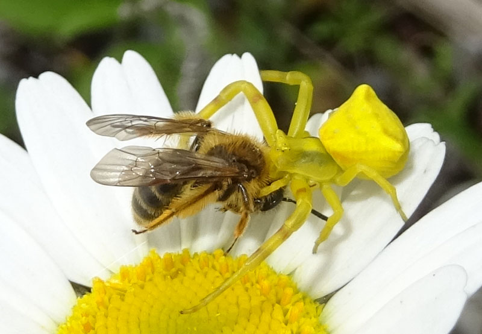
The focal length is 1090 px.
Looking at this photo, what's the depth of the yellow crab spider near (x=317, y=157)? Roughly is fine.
7 centimeters

